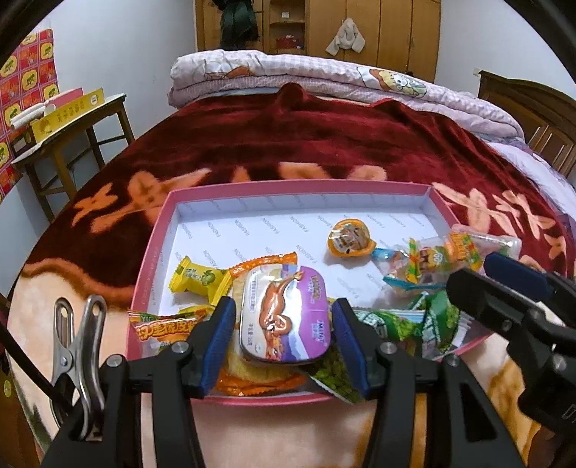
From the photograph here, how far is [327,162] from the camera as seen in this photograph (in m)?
0.311

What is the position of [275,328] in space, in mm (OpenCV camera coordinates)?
(-6, 48, 110)

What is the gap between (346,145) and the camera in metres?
0.379

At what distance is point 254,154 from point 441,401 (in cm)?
32.7

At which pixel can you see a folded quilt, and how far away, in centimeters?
[329,79], 76.5 centimeters

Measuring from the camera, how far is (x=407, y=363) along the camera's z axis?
0.063 metres

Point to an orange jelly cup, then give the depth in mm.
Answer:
[348,238], 183 mm

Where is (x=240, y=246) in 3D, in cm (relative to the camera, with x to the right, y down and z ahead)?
(-4.0, 1.0, 19.5)

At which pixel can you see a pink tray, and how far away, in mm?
(292, 183), 213 mm

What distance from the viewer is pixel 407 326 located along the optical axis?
0.113 m

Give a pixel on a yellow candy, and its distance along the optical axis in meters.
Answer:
[196, 276], 0.149 meters

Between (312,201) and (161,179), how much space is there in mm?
204

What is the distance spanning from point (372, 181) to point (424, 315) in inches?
5.54

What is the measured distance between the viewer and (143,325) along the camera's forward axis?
106mm

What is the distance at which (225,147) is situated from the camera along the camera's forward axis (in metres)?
0.327

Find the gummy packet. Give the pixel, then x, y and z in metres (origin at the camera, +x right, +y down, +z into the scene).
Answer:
(439, 253), at (0.107, 0.013, 0.139)

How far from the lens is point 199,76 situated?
2.386ft

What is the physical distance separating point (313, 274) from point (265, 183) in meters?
0.107

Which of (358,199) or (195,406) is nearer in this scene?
(195,406)

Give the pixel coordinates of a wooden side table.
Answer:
(63, 167)

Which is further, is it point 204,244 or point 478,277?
point 204,244

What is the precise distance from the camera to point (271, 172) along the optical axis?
27.8 centimetres

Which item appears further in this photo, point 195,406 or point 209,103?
point 209,103
